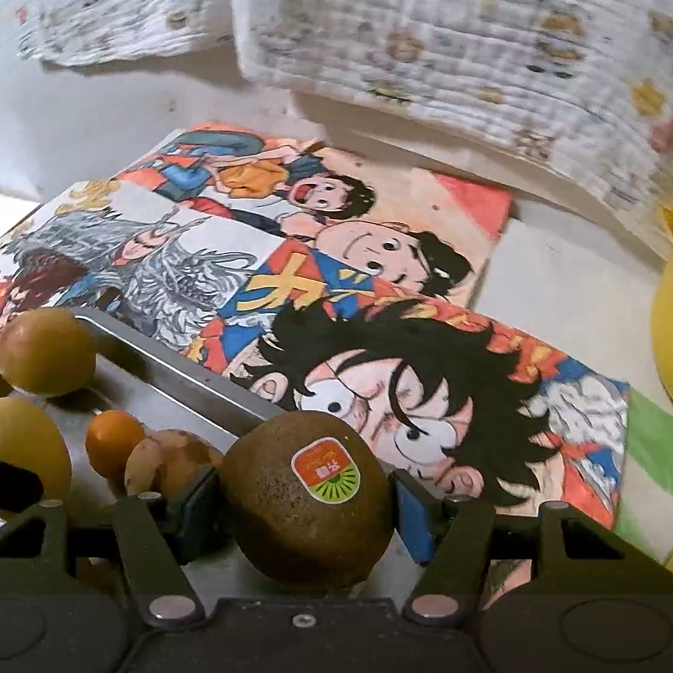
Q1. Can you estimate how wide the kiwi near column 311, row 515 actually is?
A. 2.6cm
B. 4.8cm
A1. B.

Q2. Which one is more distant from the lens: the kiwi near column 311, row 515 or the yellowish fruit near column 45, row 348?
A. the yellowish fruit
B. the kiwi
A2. A.

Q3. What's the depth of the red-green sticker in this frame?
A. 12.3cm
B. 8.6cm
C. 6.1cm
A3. A.

